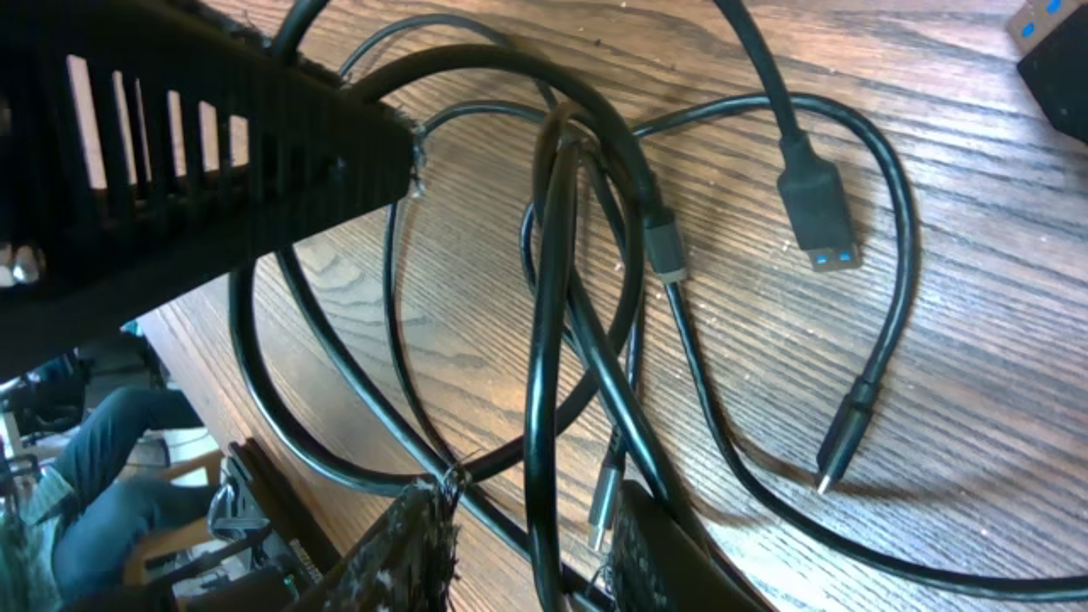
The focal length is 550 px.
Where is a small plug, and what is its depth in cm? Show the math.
Location: (844, 436)
Edge pixels: (818, 491), (869, 383)
Span in pixels = sqrt((869 - 818)^2 + (491 - 383)^2) = 119 px
Actual span ≈ 3.6 cm
Depth = focal length * actual span / span in pixels = 550 * 3.6 / 119 = 16.6 cm
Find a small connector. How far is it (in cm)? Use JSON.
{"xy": [810, 181], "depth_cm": 13.9}
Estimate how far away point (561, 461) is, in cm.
23.8
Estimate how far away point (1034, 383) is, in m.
0.134
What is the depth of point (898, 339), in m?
0.152
